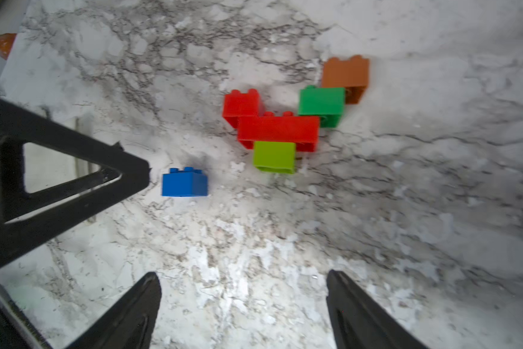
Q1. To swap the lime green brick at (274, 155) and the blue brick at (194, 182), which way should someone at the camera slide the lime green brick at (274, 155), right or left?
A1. left

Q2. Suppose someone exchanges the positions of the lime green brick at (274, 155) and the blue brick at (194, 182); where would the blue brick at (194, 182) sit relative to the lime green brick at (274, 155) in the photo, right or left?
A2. right

